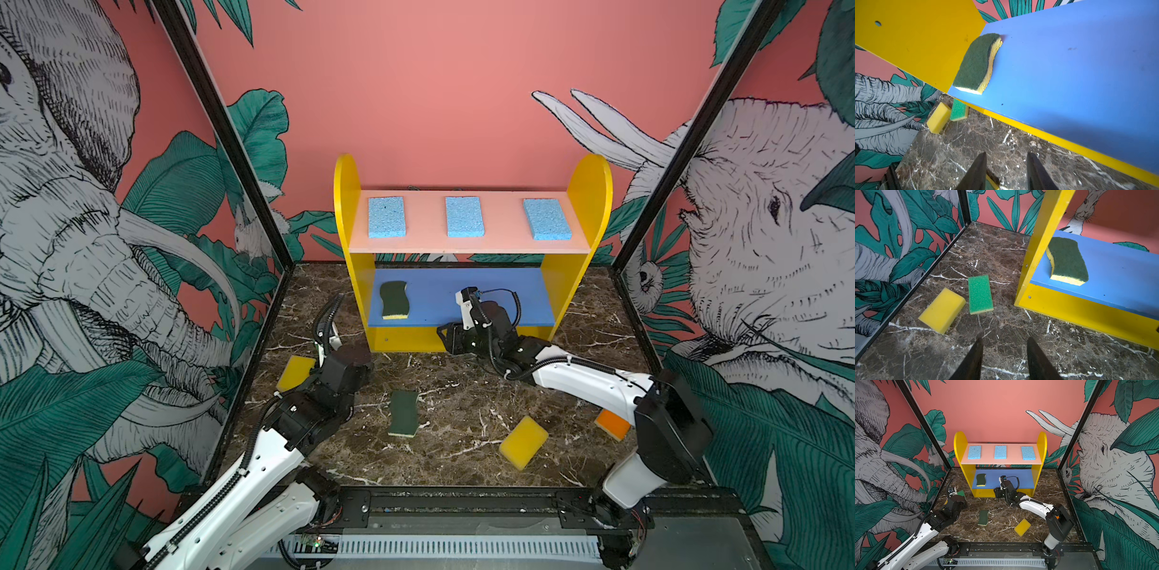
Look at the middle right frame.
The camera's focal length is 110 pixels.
Prompt: Find the distance between the bench at 1003,239 and the camera.
A: 51 centimetres B: 29 centimetres C: 17 centimetres
Response: A

Prompt: Which one is less deep in the scene, the yellow sponge at 942,310 or the green sponge at 980,294?
A: the green sponge B: the yellow sponge
Response: B

Prompt: Teleop here, how wide is the green sponge at 980,294 so I can set the jaws?
A: 5 centimetres B: 7 centimetres
Response: B

Prompt: What's the real length of the green sponge at 980,294, longest dimension?
A: 5 centimetres B: 8 centimetres C: 12 centimetres D: 17 centimetres
Response: C

